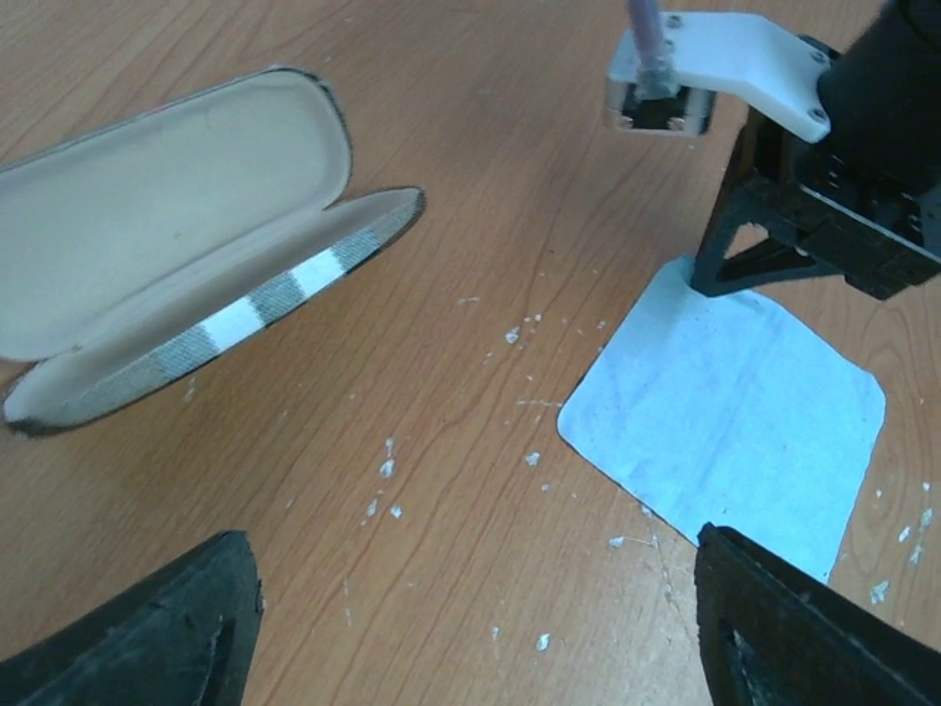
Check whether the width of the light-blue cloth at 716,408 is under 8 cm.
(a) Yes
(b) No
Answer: b
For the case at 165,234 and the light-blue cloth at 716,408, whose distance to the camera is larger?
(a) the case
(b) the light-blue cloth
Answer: b
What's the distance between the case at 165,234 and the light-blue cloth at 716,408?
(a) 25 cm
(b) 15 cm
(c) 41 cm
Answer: a
